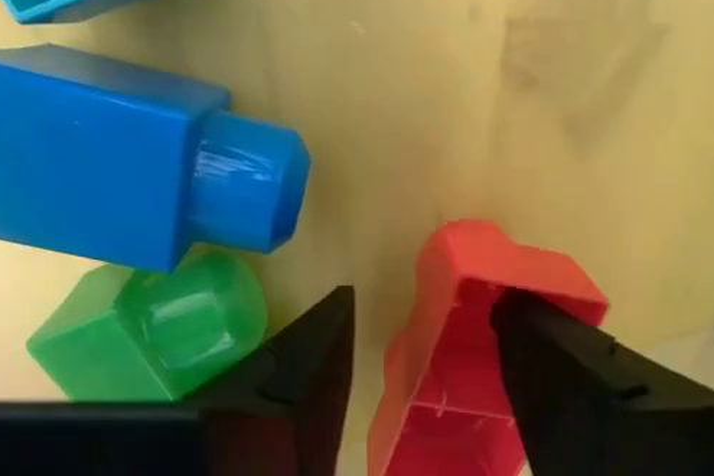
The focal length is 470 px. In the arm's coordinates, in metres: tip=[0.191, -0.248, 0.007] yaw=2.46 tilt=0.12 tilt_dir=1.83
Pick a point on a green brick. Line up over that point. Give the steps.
Green brick: at (155, 332)
Going straight down, the gripper lands at: (425, 302)
Gap right in the image ≈ -0.059 m
Gap up in the image ≈ 0.003 m
Image right, in the arm's axes = (cos(yaw), sin(yaw)) = (cos(2.46), sin(2.46)) = (-0.777, 0.630)
Image up, in the arm's axes = (-sin(yaw), cos(yaw)) = (-0.630, -0.777)
Move = gap right * image right + gap up * image up = -0.059 * (-0.777, 0.630) + 0.003 * (-0.630, -0.777) = (0.044, -0.040) m
Target = tip + move = (0.191, -0.248) + (0.044, -0.040) = (0.235, -0.288) m
Length of the move = sqrt(0.044^2 + (-0.040)^2) = 0.059 m
Lined up before the move (within 0.02 m)? 0.059 >= 0.02, so no
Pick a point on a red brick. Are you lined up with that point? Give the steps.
Red brick: at (472, 303)
Going straight down, the gripper lands at: (425, 302)
Gap right in the image ≈ 0.009 m
Gap up in the image ≈ 0.005 m
Image right, in the arm's axes = (cos(yaw), sin(yaw)) = (cos(2.46), sin(2.46)) = (-0.777, 0.630)
Image up, in the arm's axes = (-sin(yaw), cos(yaw)) = (-0.630, -0.777)
Move = gap right * image right + gap up * image up = 0.009 * (-0.777, 0.630) + 0.005 * (-0.630, -0.777) = (-0.010, 0.002) m
Target = tip + move = (0.191, -0.248) + (-0.010, 0.002) = (0.181, -0.246) m
Length of the move = sqrt((-0.010)^2 + 0.002^2) = 0.010 m
Lined up (within 0.02 m)? 0.010 < 0.02, so yes
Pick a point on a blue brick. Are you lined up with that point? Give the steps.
Blue brick: at (75, 144)
Going straight down, the gripper lands at: (425, 302)
Gap right in the image ≈ -0.061 m
Gap up in the image ≈ 0.043 m
Image right, in the arm's axes = (cos(yaw), sin(yaw)) = (cos(2.46), sin(2.46)) = (-0.777, 0.630)
Image up, in the arm's axes = (-sin(yaw), cos(yaw)) = (-0.630, -0.777)
Move = gap right * image right + gap up * image up = -0.061 * (-0.777, 0.630) + 0.043 * (-0.630, -0.777) = (0.020, -0.072) m
Target = tip + move = (0.191, -0.248) + (0.020, -0.072) = (0.211, -0.320) m
Length of the move = sqrt(0.020^2 + (-0.072)^2) = 0.075 m
Lined up (within 0.02 m)? 0.075 >= 0.02, so no
